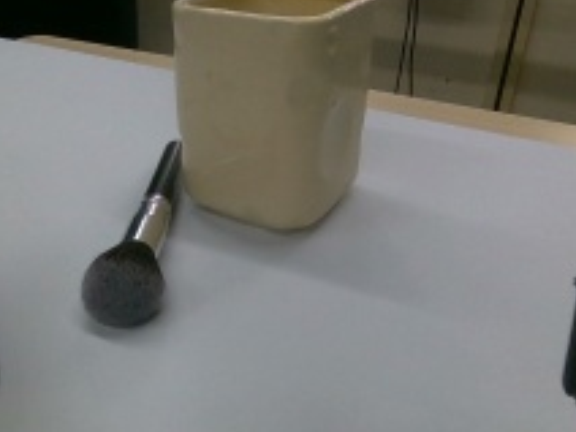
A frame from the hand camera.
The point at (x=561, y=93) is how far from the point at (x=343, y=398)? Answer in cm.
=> It comes to 141.7 cm.
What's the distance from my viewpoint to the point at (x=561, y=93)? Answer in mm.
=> Maybe 1449 mm.
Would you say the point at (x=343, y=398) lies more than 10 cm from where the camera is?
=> yes
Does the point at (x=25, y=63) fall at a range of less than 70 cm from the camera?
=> yes
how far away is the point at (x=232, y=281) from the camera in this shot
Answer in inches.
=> Looks like 10.8 in.
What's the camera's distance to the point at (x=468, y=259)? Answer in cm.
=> Looks like 29.6 cm.
